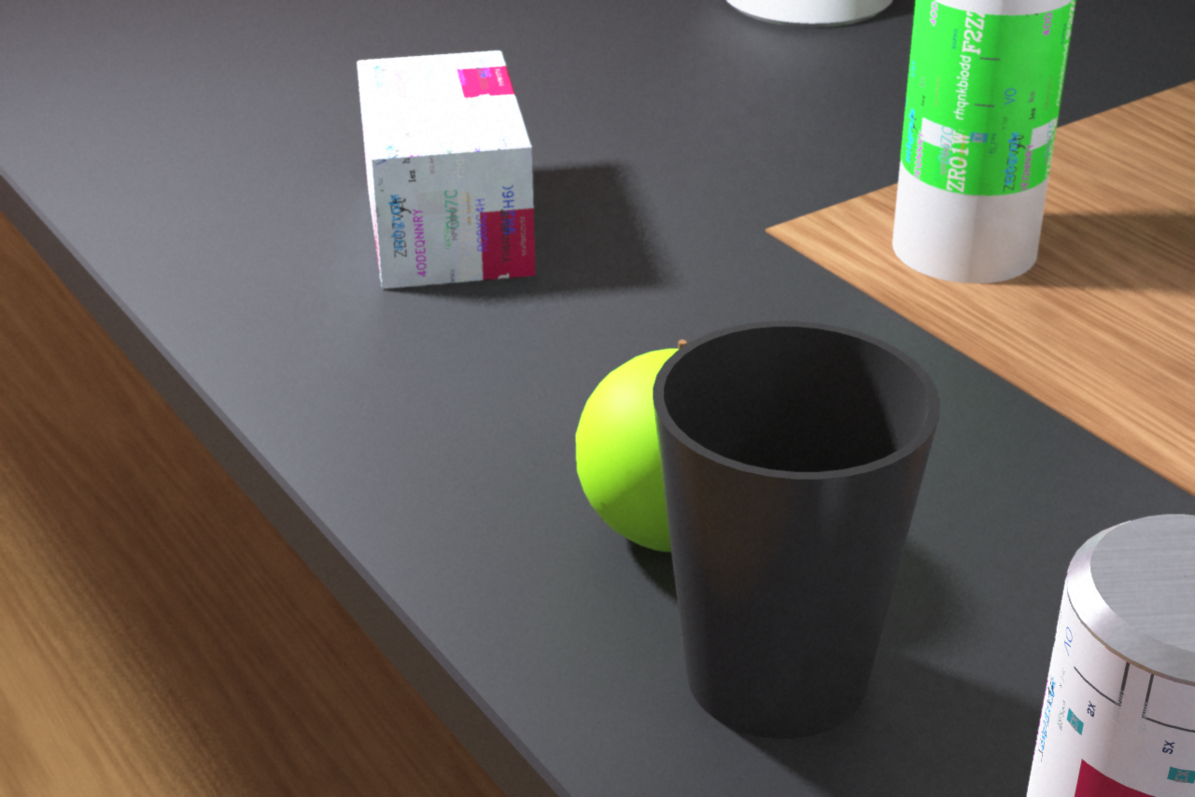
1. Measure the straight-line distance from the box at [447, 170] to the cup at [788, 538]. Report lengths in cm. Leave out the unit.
29.4
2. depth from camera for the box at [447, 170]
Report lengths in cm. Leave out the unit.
70.1
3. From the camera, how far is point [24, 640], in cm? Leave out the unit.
147.5
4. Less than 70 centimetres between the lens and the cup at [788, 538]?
Yes.
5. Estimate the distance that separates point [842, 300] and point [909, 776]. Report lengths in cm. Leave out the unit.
26.3
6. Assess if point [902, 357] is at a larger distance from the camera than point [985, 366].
No.
